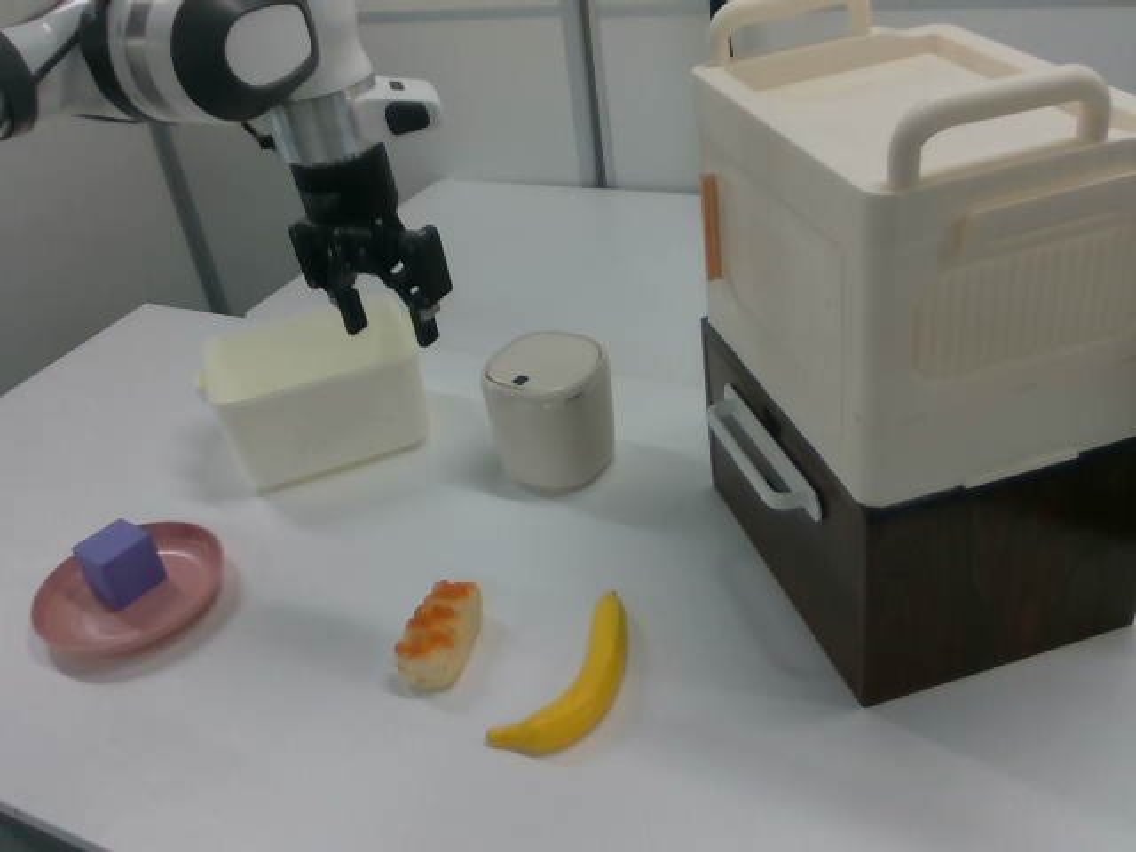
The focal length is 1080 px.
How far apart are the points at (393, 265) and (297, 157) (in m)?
0.118
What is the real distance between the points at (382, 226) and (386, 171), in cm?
4.2
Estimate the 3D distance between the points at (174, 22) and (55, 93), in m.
0.114
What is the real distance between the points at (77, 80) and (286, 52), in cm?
14.7
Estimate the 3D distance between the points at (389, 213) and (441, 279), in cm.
6.6
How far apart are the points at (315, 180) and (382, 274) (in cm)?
9.2
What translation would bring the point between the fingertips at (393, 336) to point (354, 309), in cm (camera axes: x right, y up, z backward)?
-3.5, 2.4, -0.9
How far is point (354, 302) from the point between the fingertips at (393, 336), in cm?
4.7
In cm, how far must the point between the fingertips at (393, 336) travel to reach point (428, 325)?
5.5
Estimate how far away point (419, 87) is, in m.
0.818
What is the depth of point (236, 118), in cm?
71.5
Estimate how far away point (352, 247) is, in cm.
87.5
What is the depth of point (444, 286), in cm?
87.2
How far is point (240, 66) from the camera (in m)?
0.689
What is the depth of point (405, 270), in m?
0.875
